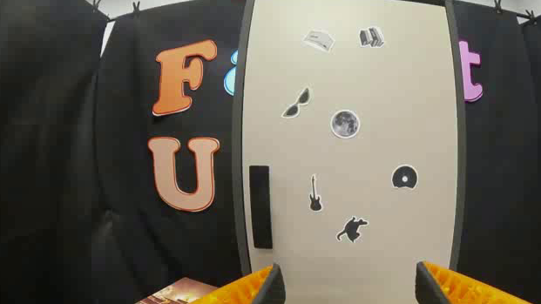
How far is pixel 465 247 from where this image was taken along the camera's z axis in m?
0.848

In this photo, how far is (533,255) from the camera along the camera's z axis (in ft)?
2.156

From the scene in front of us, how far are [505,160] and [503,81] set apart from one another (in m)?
0.375

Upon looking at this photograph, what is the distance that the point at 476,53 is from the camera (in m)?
0.846

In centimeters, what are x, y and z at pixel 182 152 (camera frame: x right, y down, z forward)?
(-31.8, 0.4, 99.0)

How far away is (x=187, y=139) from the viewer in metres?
0.988

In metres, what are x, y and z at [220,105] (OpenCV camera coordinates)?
(-0.176, -0.178, 0.965)

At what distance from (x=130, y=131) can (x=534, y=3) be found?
75.88 inches

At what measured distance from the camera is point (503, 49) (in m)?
0.808

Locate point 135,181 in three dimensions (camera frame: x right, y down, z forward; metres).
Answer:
(-0.537, 0.127, 1.025)

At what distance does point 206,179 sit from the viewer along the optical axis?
0.967 meters

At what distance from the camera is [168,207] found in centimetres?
100.1

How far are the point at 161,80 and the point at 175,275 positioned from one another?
2.787 feet

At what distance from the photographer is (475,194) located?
0.845m

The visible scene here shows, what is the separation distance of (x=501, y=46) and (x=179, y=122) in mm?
1327

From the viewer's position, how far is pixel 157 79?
1.027 m

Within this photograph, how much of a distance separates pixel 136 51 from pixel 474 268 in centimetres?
172.4

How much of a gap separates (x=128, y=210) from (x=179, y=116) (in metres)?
0.468

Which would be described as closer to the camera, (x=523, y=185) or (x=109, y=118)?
(x=523, y=185)
